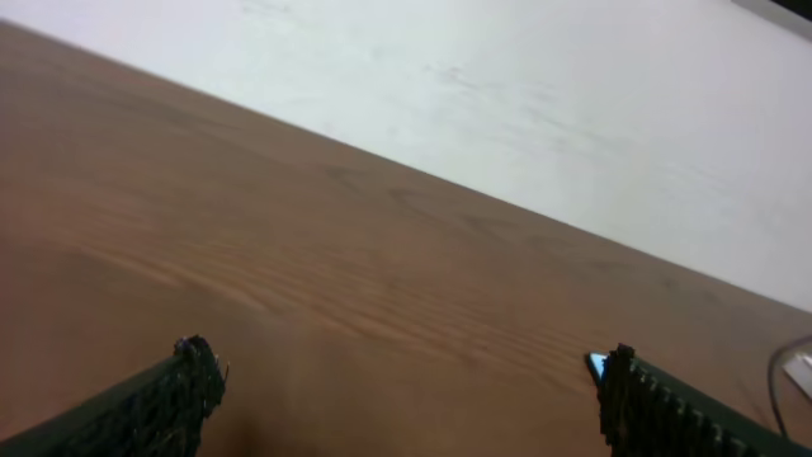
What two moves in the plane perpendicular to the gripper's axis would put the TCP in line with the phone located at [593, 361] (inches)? right: 7 in; down: 8 in
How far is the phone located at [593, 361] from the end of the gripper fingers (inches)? 14 in
